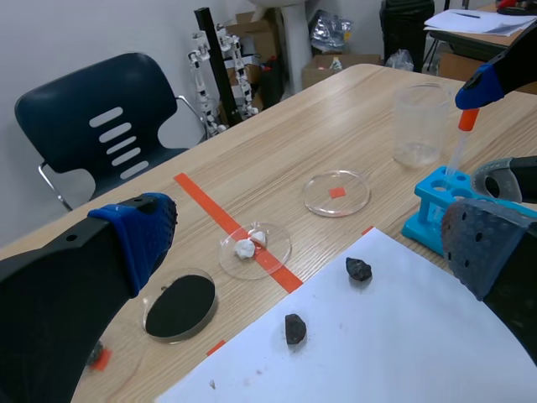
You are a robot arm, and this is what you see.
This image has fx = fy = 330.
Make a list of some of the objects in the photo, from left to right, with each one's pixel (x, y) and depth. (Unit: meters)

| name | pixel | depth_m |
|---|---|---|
| black rock | [96, 353] | 0.330 |
| dark blue chair | [104, 119] | 1.044 |
| clear glass petri dish | [126, 343] | 0.344 |
| black round disc | [182, 307] | 0.361 |
| white cotton piece | [244, 248] | 0.398 |
| white cotton piece | [258, 237] | 0.411 |
| cardboard box | [263, 33] | 2.136 |
| clear glass petri dish | [268, 260] | 0.393 |
| black rock | [295, 329] | 0.303 |
| cardboard box | [318, 70] | 2.233 |
| clear plastic bag | [331, 33] | 2.212 |
| clear glass petri dish | [332, 193] | 0.464 |
| black rock | [359, 270] | 0.340 |
| white paper sheet | [380, 322] | 0.311 |
| clear plastic bag | [401, 60] | 2.009 |
| black trash bin | [402, 21] | 1.952 |
| clear plastic beaker | [421, 112] | 0.422 |
| blue test tube rack | [424, 227] | 0.369 |
| white paper sheet | [450, 20] | 1.077 |

